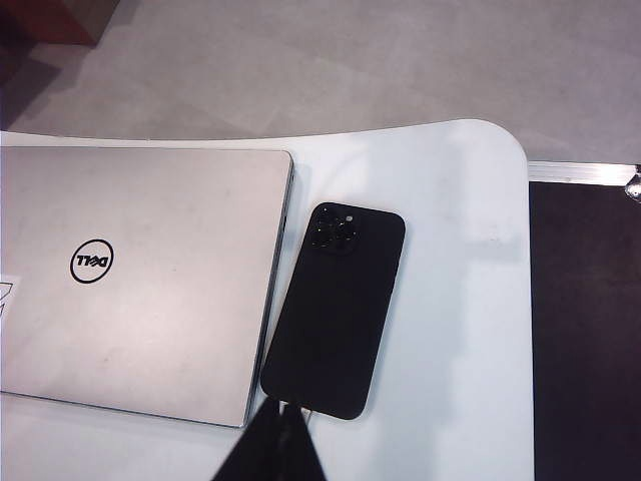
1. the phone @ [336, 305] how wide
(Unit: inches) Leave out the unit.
3.1
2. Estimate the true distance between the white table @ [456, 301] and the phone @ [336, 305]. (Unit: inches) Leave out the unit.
3.6
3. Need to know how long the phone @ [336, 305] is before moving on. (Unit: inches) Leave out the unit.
6.4
